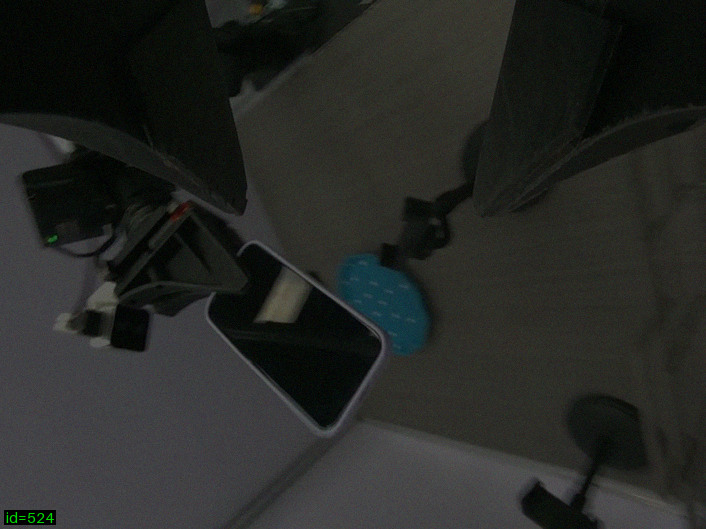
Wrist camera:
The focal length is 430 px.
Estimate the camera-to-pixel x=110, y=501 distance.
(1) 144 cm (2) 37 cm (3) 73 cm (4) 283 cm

3

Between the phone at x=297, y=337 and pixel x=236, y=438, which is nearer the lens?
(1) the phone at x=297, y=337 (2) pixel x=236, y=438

1

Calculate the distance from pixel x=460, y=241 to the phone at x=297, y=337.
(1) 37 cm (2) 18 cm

1

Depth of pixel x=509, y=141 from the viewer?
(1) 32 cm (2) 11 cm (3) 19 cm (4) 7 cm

2

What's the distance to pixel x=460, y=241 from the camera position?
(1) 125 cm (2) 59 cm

2

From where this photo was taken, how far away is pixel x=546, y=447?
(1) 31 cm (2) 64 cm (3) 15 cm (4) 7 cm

2

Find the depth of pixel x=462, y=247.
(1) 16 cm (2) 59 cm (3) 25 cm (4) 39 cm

2

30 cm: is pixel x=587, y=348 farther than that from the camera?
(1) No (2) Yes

2

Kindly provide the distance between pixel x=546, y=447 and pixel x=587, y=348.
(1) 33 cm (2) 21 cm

2

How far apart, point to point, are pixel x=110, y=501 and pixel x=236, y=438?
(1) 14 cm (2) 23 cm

2

